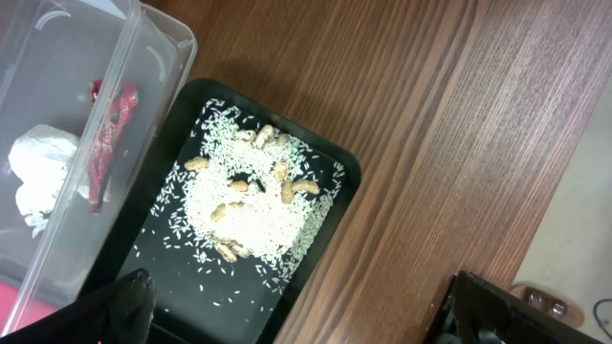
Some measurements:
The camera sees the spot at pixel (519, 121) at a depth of 31.9 centimetres.
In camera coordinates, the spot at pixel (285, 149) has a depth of 32.1 centimetres.
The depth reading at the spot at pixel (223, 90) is 30.2 centimetres.
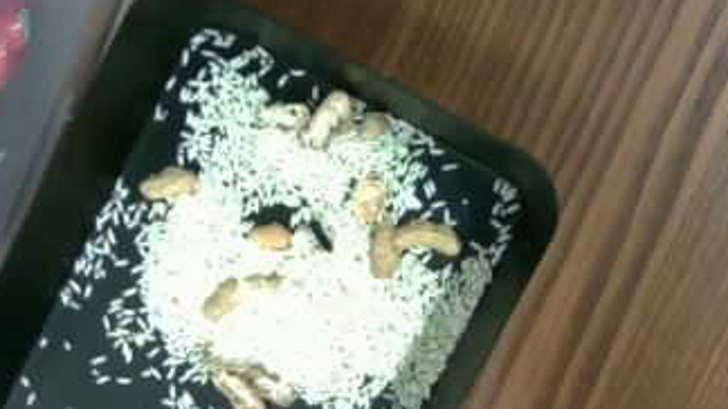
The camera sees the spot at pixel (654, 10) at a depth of 30.8 centimetres.
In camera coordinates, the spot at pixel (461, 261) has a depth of 31.8 centimetres.
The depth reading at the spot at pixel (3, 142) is 32.6 centimetres.
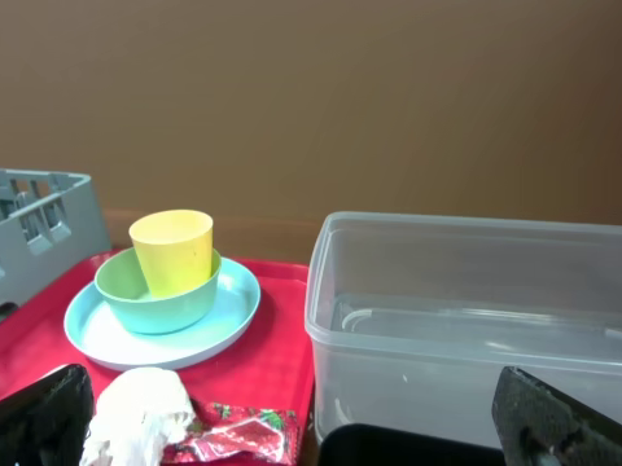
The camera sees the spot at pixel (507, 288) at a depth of 40.0 centimetres.
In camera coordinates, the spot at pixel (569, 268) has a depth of 38.1 centimetres.
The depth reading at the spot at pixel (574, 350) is 37.3 centimetres.
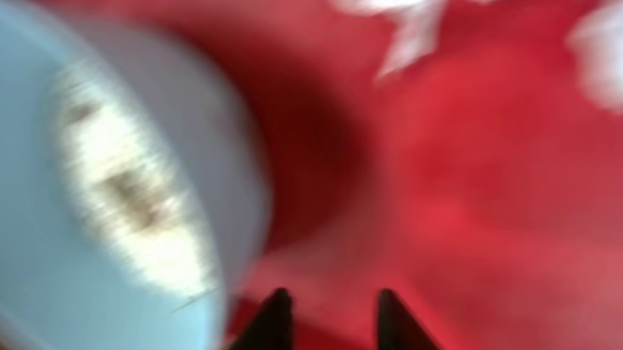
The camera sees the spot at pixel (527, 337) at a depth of 12.2 centimetres.
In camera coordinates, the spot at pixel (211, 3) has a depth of 11.7 centimetres.
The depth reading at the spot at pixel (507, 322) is 12.3 centimetres.
